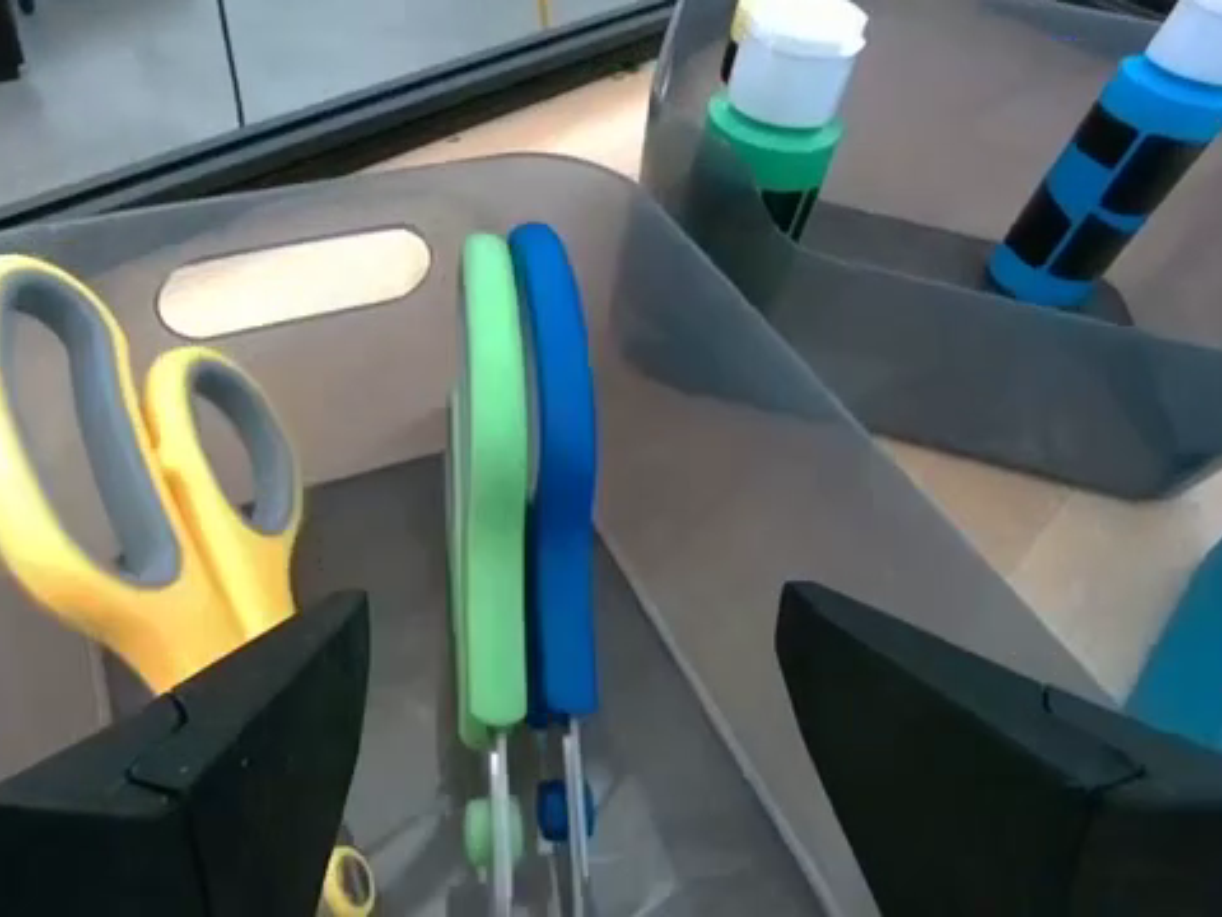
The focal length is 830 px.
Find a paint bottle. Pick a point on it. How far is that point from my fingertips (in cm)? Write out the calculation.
Where the fingertips would meet: at (569, 612), depth ~ 11.0 cm
Paint bottle: at (1167, 103), depth ~ 23.5 cm
Forward = object depth - fingertip depth = 23.5 - 11.0 = 12.5 cm
Right of the fingertips ~ 18.4 cm
Down from the fingertips ~ -12.4 cm
Total distance = sqrt(forward**2 + right**2 + down**2) = sqrt(12.5**2 + 18.4**2 + (-12.4)**2) = 25.5 cm
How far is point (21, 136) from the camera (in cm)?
180.2
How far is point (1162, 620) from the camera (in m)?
0.21
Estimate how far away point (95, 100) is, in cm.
192.5
